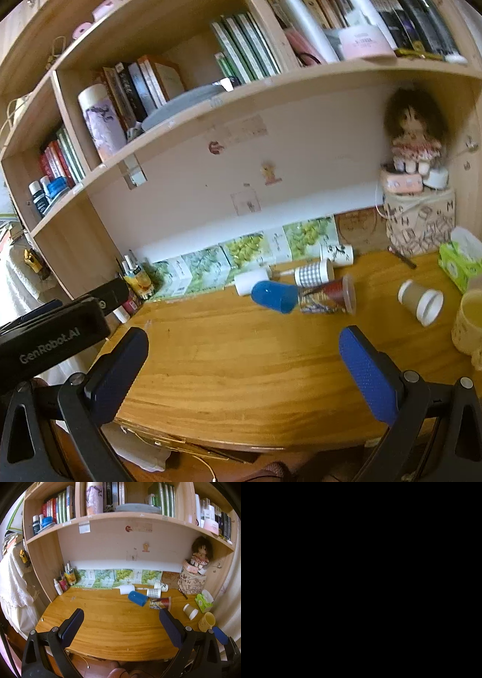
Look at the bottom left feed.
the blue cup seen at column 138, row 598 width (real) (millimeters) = 65
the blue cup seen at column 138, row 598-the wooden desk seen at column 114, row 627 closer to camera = wooden desk
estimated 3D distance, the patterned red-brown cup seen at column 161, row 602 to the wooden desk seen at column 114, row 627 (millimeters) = 265
